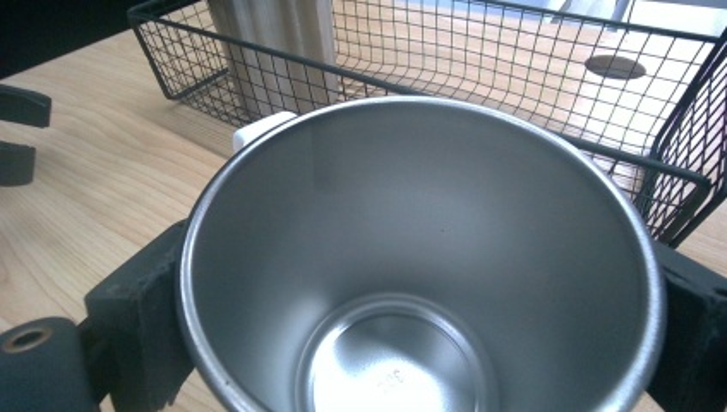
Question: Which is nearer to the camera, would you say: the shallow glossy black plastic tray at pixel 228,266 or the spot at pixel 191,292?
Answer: I don't see any shallow glossy black plastic tray in this image.

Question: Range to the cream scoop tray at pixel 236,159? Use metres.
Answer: I can't see the cream scoop tray here.

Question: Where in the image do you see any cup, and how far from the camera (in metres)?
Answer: 429,213, 0.104 m

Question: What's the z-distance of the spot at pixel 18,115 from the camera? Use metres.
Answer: Around 0.263 m.

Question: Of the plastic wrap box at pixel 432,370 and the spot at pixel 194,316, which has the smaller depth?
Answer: I can't tell, because I don't see any plastic wrap box.

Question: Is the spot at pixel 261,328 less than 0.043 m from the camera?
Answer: No

